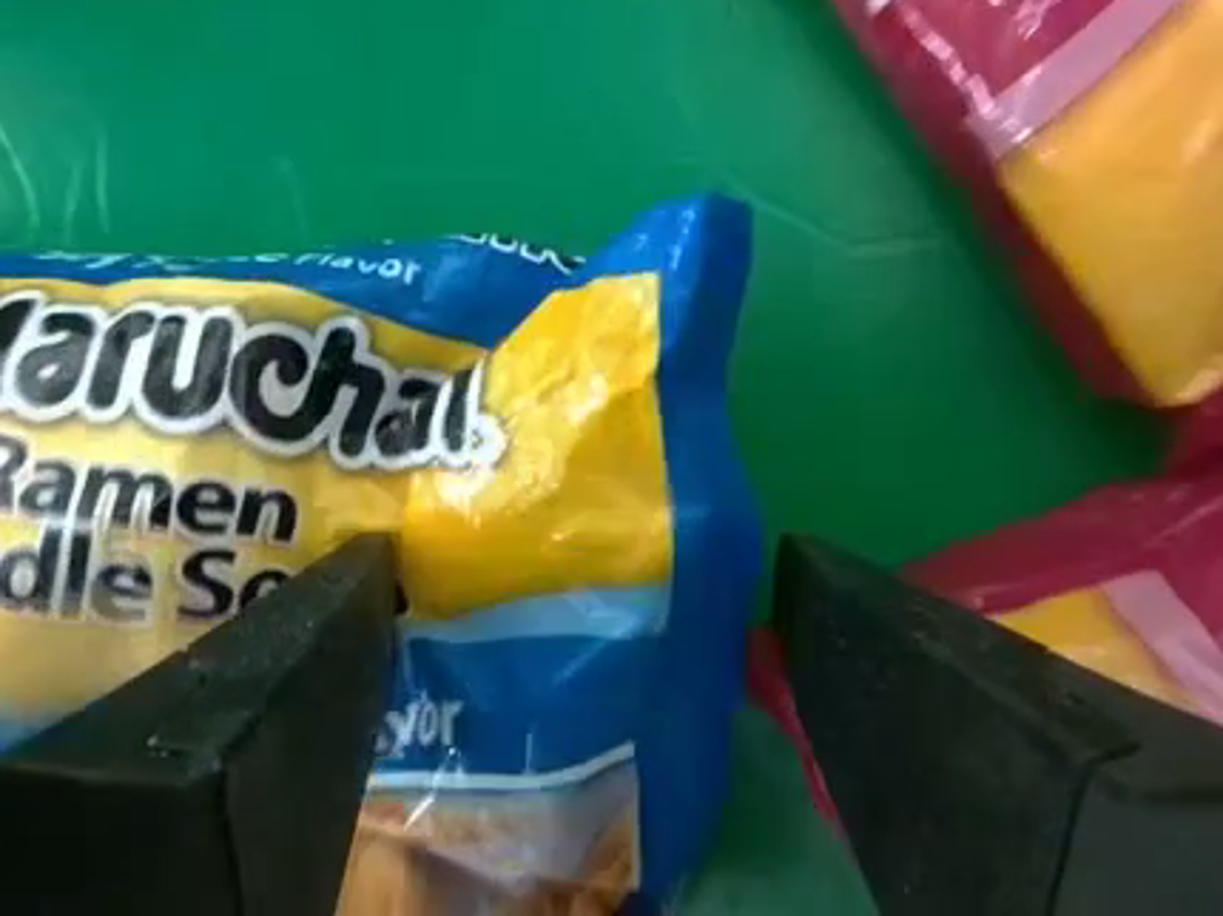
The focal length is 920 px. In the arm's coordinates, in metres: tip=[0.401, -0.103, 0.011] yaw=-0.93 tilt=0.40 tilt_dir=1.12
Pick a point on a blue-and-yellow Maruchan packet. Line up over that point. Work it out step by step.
Blue-and-yellow Maruchan packet: at (240, 462)
Going straight down, the gripper lands at: (588, 573)
Error right in the picture ~ -0.035 m
Error up in the picture ~ 0.014 m
Picture right, in the arm's axes = (cos(yaw), sin(yaw)) = (cos(-0.93), sin(-0.93)) = (0.598, -0.802)
Picture up, in the arm's axes = (-sin(yaw), cos(yaw)) = (0.802, 0.598)
Move = error right * picture right + error up * picture up = -0.035 * (0.598, -0.802) + 0.014 * (0.802, 0.598) = (-0.010, 0.036) m
Target = tip + move = (0.401, -0.103) + (-0.010, 0.036) = (0.391, -0.067) m
Length of the move = sqrt((-0.010)**2 + 0.036**2) = 0.037 m
Lined up before the move (within 0.02 m)? 0.037 >= 0.02, so no
